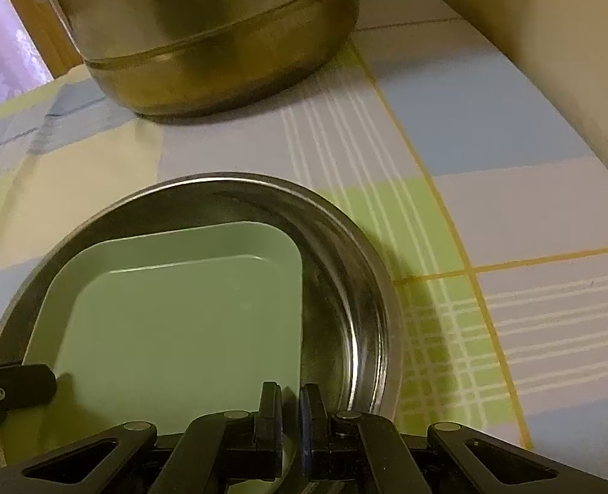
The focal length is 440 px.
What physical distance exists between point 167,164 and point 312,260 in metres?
0.190

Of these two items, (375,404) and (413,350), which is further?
(413,350)

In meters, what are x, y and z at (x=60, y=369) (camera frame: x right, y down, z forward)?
(-0.114, 0.055, 0.184)

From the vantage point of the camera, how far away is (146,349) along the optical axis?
0.183 meters

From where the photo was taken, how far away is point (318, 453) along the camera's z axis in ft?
0.290

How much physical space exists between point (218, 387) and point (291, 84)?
265 mm

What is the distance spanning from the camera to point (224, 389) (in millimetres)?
165

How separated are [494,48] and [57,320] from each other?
0.389 m

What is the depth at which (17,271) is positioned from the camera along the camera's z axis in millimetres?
293

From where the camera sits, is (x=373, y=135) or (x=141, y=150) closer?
(x=373, y=135)

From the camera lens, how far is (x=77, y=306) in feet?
0.668

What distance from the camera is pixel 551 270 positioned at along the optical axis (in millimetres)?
207

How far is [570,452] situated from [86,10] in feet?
1.312

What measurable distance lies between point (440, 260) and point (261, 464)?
0.541ft

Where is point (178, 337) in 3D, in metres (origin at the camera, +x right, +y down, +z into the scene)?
(-0.053, 0.038, 0.184)

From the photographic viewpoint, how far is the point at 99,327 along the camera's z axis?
19.5 cm

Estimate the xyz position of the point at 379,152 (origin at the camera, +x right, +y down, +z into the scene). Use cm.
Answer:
(4.9, -6.2, 28.8)

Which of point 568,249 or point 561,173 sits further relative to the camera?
point 561,173

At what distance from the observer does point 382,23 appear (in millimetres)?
412

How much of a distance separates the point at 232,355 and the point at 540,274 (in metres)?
0.155

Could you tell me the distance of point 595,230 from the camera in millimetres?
215

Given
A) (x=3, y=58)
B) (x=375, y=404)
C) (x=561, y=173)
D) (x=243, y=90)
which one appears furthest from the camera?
(x=3, y=58)

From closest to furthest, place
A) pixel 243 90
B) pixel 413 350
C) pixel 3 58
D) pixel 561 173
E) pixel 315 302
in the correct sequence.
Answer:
pixel 315 302
pixel 413 350
pixel 561 173
pixel 243 90
pixel 3 58
